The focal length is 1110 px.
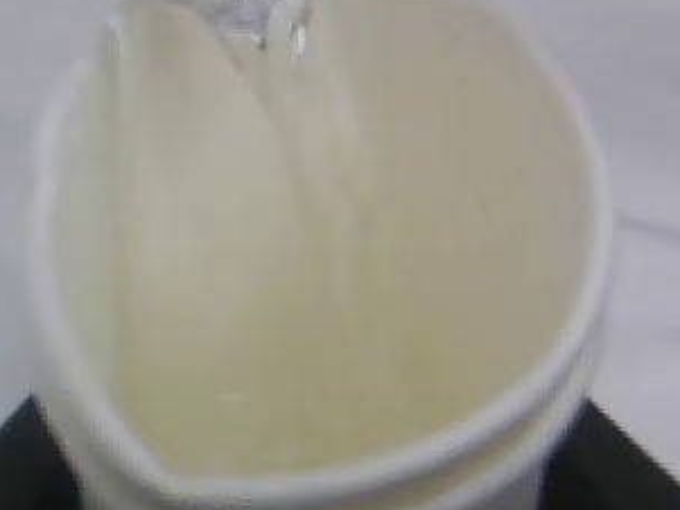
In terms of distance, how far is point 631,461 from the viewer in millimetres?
99

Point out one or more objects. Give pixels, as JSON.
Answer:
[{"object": "cup", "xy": [324, 405]}]

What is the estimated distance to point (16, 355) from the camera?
24.4 cm

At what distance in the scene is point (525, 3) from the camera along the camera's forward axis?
380 mm

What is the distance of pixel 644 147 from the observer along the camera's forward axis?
32.6cm

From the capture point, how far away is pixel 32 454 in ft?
0.324
